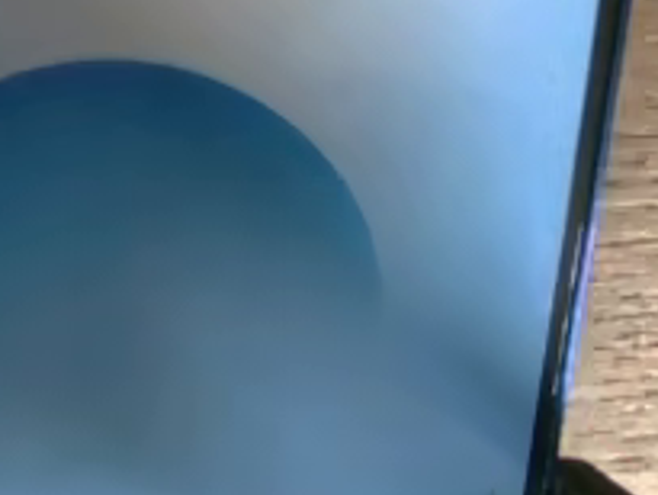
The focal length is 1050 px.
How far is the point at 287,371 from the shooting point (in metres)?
0.087

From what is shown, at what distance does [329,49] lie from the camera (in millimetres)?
77

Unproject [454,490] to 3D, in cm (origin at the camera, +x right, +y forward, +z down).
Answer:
(1.0, 9.5, 2.0)

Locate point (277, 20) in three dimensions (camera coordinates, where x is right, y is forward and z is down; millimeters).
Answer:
(-4, 75, -16)

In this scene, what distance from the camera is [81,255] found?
0.080 metres

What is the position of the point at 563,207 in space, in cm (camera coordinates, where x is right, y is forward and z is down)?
(1.7, 8.5, -0.3)

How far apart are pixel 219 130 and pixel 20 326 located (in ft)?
0.075

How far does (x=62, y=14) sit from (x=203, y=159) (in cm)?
1.5

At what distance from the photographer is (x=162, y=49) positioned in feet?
0.244

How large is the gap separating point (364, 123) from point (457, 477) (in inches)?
1.29

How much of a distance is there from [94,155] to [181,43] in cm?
1.1

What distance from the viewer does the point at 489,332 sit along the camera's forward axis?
88mm

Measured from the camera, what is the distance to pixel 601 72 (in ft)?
0.266

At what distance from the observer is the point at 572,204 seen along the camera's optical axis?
0.085 meters

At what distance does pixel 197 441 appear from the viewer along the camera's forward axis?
89 mm

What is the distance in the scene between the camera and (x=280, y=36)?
76 millimetres
